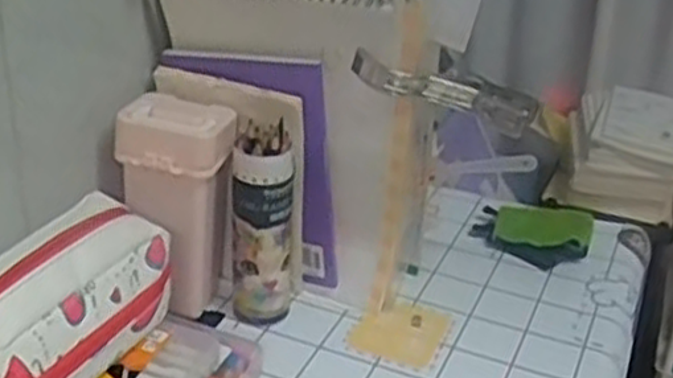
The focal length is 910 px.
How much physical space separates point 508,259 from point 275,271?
0.264 meters

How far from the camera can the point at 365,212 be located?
761 millimetres

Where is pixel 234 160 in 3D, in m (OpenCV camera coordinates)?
(-0.079, -0.022, 0.705)

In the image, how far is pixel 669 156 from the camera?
1.438 meters

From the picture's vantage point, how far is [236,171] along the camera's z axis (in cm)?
70.5

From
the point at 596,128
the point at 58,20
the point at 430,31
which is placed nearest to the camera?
the point at 58,20

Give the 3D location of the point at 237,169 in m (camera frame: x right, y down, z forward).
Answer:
(-0.077, -0.015, 0.703)

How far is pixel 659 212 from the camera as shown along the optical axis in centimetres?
151.7

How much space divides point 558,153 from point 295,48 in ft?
3.188

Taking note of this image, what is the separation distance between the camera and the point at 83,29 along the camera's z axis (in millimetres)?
661

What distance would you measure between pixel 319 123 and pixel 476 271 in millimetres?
249

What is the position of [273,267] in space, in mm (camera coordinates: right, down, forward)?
(-52, 64, 745)

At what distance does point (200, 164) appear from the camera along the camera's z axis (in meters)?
0.682

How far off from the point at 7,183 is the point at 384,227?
0.303 metres

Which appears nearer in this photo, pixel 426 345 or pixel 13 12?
pixel 13 12

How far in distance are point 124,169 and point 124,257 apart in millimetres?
112

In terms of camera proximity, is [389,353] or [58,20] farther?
[389,353]

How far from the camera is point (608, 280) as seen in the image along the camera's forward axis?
0.876 metres

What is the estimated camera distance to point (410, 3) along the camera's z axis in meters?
0.691

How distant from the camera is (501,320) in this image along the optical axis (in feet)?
2.666

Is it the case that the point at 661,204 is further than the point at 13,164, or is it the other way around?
the point at 661,204

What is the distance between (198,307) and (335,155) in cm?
17.6

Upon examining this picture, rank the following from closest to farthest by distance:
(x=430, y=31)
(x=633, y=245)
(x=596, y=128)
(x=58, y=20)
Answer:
1. (x=58, y=20)
2. (x=430, y=31)
3. (x=633, y=245)
4. (x=596, y=128)
